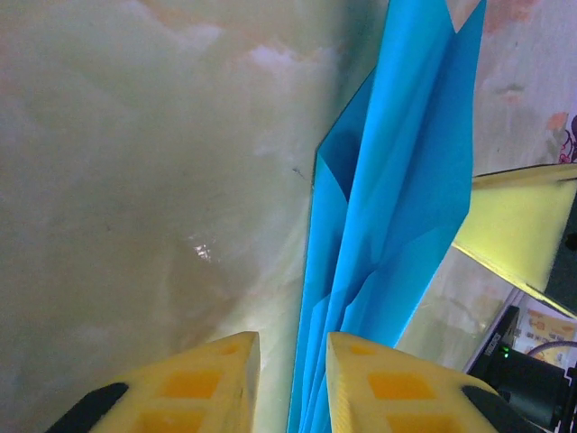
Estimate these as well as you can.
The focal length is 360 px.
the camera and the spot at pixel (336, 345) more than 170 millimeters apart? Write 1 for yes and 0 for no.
0
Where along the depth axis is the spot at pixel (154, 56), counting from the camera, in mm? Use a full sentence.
From the viewpoint of this photo, the spot at pixel (154, 56) is 68 millimeters away.
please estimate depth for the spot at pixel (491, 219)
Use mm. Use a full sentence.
The depth of the spot at pixel (491, 219) is 120 millimeters.
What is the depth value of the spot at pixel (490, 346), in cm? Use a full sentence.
The depth of the spot at pixel (490, 346) is 38.3 centimeters.
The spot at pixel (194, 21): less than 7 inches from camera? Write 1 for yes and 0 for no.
1
